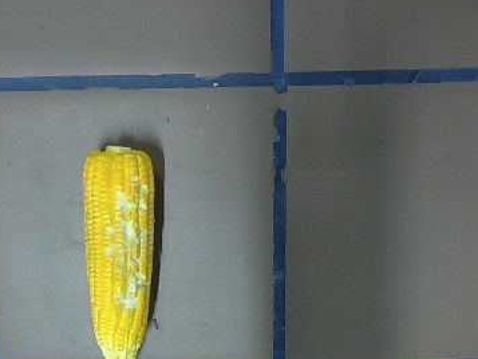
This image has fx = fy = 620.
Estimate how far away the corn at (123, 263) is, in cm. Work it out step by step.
Physical size: about 4.7 cm
Opposite edges: (86, 263), (151, 263)
Size in pixels = 151 - 86 = 65 px
Distance from the camera = focal length * physical size / size in pixels = 620 * 4.7 / 65 = 44.8 cm
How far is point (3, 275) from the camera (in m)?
0.496
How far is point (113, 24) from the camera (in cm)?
44.8
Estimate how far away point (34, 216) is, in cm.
48.4
